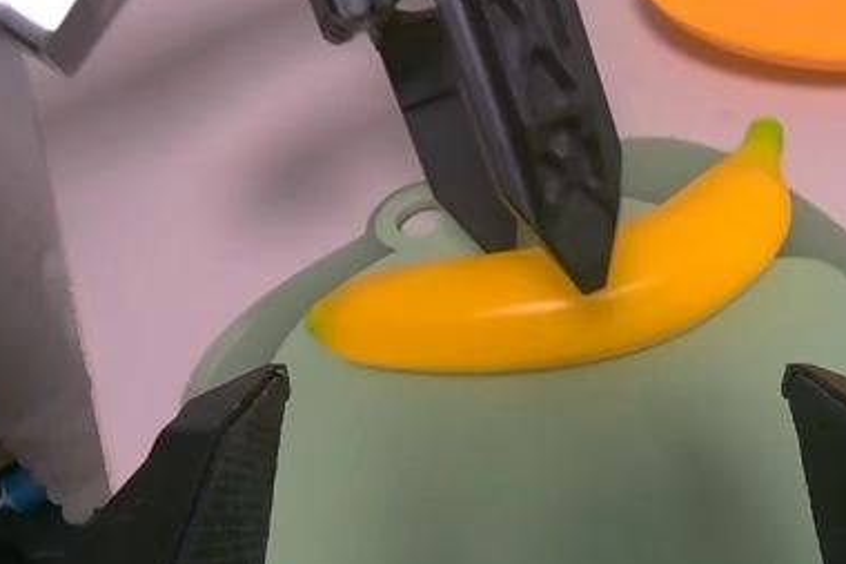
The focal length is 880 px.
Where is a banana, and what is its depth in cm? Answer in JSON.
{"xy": [497, 310], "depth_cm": 25.4}
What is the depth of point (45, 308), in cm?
107.6
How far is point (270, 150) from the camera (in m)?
0.364
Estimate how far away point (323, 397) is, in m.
0.266
